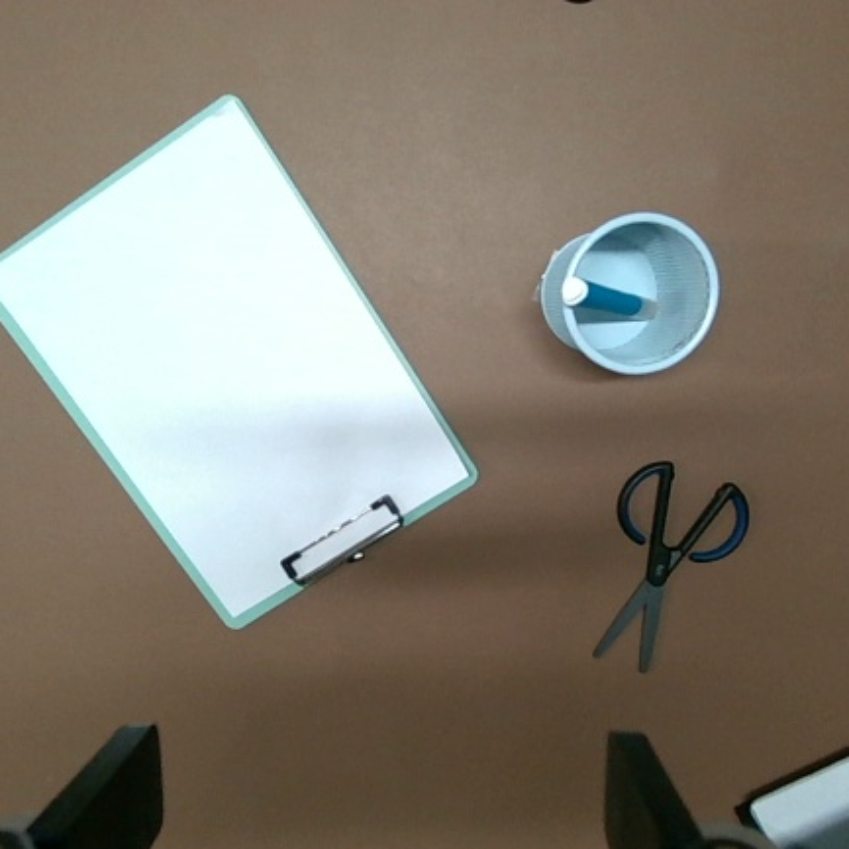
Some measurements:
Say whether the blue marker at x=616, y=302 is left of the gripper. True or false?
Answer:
False.
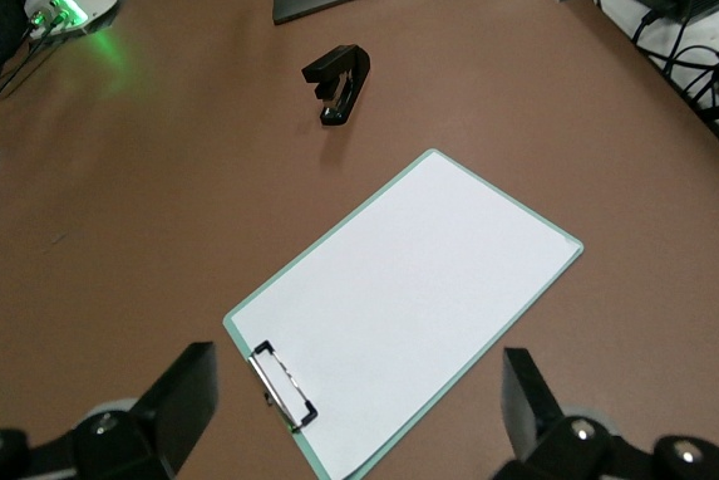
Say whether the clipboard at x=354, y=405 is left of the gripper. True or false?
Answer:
True.
